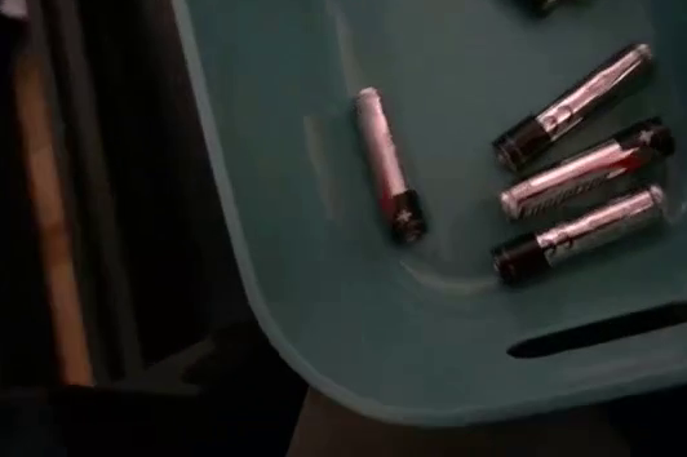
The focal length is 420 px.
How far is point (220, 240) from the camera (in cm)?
13.9
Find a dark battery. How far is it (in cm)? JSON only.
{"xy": [541, 128], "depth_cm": 11.1}
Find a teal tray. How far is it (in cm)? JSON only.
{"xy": [269, 65], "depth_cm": 9.7}
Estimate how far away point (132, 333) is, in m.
0.13
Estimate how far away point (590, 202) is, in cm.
11.1
